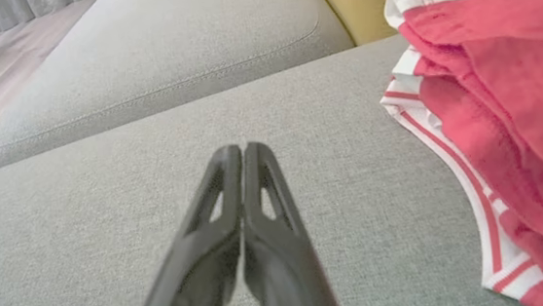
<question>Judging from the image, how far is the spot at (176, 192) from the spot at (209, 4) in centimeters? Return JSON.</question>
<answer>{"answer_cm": 51}</answer>
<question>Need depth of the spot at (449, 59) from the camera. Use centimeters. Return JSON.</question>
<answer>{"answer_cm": 19}</answer>
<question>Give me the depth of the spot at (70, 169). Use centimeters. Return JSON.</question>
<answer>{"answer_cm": 40}</answer>
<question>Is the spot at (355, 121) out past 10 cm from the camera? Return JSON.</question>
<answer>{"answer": true}</answer>
